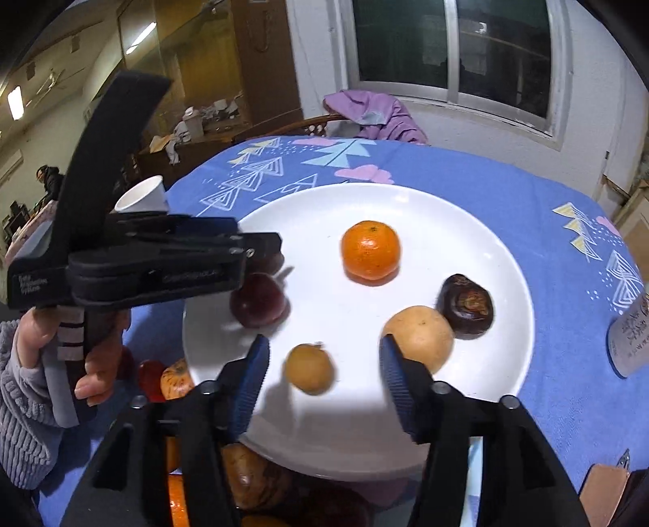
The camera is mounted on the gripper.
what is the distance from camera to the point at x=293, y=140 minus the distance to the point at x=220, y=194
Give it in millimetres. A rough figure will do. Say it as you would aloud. one hundred twenty-two millimetres
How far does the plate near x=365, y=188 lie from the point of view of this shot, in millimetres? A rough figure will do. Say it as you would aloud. two hundred forty-nine millimetres
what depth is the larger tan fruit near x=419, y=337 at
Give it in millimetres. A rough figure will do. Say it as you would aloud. one hundred twenty-eight millimetres
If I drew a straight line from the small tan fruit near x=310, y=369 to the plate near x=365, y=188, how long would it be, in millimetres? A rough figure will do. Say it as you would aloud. one hundred ninety-three millimetres
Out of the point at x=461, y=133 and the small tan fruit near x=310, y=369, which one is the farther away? the point at x=461, y=133
